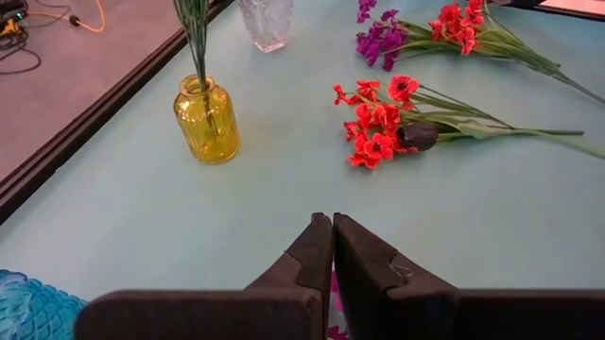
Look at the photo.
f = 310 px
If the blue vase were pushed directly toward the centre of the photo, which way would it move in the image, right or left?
Right.
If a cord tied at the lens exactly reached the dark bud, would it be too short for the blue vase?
No.
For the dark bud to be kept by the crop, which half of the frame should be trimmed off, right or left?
Left.
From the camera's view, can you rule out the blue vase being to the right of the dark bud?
Yes.
